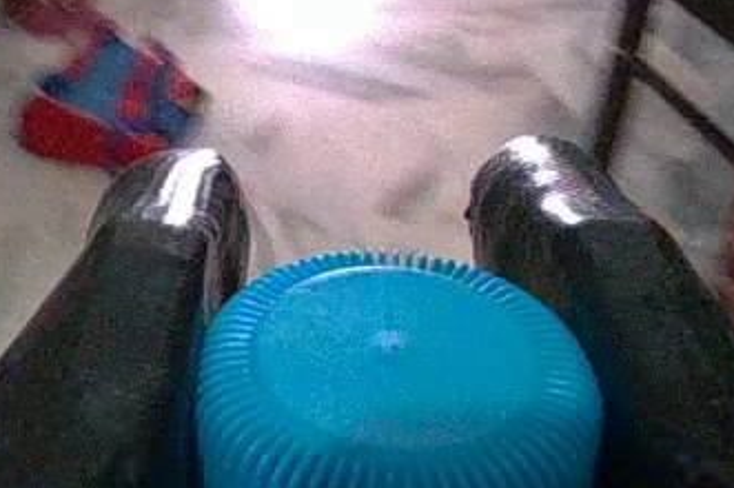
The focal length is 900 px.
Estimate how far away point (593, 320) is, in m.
0.067
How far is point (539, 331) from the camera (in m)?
0.067
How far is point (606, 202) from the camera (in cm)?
7.9
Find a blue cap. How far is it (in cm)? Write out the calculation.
Pixel: (393, 440)
Opposite edges: (198, 460), (595, 460)
Size in pixels = 595 − 198 = 397 px
True size ≈ 2.7 cm
Depth = focal length × true size ÷ size in pixels = 900 × 2.7 ÷ 397 = 6.1 cm
